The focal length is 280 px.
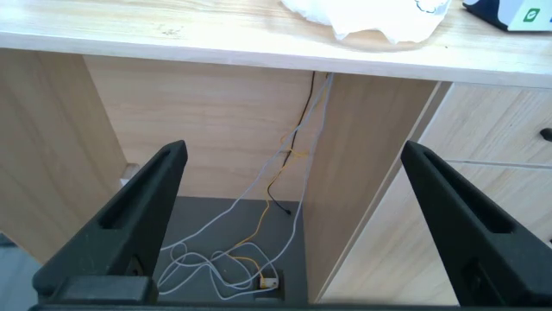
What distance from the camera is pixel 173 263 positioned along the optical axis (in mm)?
1104

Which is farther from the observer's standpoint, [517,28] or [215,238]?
[215,238]

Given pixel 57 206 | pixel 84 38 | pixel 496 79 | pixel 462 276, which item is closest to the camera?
pixel 462 276

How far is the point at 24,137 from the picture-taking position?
2.114 ft

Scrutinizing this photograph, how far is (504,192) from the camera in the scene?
1.563 ft

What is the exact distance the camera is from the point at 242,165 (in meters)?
1.15

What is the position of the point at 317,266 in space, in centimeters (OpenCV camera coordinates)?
(13.8, 34.9, 93.8)

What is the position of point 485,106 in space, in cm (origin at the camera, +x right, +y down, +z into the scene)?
(25.8, -6.6, 35.1)

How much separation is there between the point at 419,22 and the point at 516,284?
1.232 feet

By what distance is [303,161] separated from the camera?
111.4cm

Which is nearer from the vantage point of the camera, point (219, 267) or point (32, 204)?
point (32, 204)

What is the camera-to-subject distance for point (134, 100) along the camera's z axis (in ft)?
3.06

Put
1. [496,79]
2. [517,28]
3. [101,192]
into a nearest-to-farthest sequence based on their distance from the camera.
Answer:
1. [496,79]
2. [517,28]
3. [101,192]

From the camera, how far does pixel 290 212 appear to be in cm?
127.1

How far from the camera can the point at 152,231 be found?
0.09 metres

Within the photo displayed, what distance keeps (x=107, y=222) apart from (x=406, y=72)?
32.1 centimetres

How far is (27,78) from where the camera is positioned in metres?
0.65

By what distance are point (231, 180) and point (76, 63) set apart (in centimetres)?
66.5

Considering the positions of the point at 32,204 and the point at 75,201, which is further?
the point at 75,201

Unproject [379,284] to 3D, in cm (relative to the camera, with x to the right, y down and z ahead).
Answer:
(28.9, 34.5, 79.0)

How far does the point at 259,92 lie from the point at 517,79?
2.228 feet

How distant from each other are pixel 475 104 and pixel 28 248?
940 millimetres

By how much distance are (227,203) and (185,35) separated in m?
1.03
